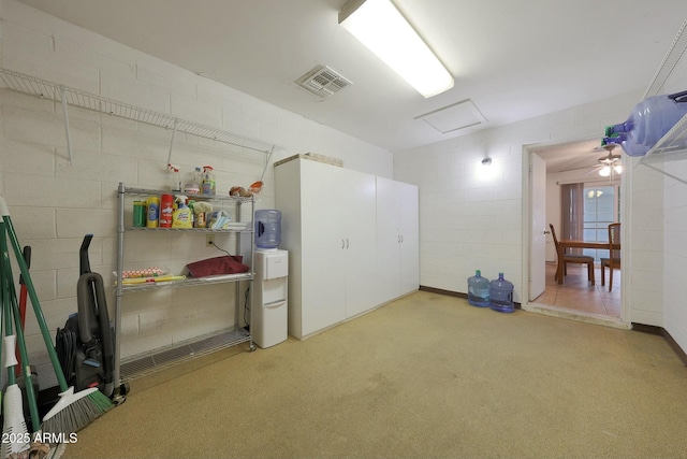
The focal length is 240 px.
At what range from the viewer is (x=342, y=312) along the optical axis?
104 inches

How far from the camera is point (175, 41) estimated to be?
1766 millimetres

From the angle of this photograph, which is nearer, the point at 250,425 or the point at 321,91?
the point at 250,425

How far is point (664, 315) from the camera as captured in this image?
2250 mm

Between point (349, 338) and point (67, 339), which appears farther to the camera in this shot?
point (349, 338)

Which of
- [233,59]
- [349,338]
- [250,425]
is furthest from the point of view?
[349,338]

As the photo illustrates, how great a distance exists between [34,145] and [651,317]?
5158 millimetres

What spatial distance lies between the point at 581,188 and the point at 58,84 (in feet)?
29.9

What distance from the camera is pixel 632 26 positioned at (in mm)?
1646

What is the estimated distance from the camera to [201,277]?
184 cm

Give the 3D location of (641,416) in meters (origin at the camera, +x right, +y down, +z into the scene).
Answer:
(1.63, 1.02, 1.32)

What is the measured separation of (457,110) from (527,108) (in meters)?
0.80

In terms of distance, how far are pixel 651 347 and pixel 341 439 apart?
278 cm

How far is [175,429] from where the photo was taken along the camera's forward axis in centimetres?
128

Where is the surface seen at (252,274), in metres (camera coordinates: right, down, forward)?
(-0.77, 0.38, 2.05)

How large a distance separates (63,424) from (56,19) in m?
2.38

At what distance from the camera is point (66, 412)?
1211 mm

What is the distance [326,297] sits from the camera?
8.18 ft

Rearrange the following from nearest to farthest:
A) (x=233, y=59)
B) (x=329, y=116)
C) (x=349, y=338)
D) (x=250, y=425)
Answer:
(x=250, y=425)
(x=233, y=59)
(x=349, y=338)
(x=329, y=116)

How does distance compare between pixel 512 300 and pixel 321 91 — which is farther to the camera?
pixel 512 300

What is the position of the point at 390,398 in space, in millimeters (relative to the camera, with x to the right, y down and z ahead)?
(291, 1050, 1505)

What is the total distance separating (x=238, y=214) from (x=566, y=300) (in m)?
4.32

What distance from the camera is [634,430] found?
1.24 meters
